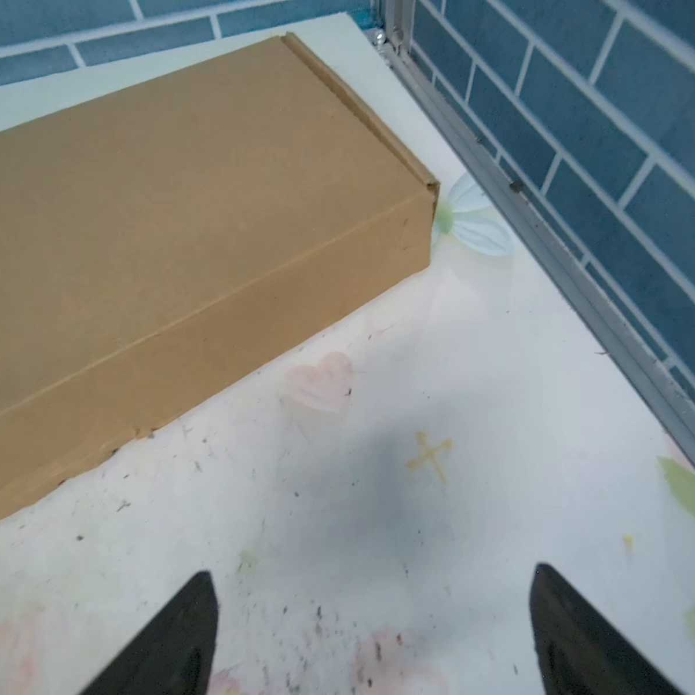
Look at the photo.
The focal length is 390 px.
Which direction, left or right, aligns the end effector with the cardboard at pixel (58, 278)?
Left.

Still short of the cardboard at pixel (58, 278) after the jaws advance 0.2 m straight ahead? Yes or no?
No.

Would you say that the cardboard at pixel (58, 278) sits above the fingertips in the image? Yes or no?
Yes.

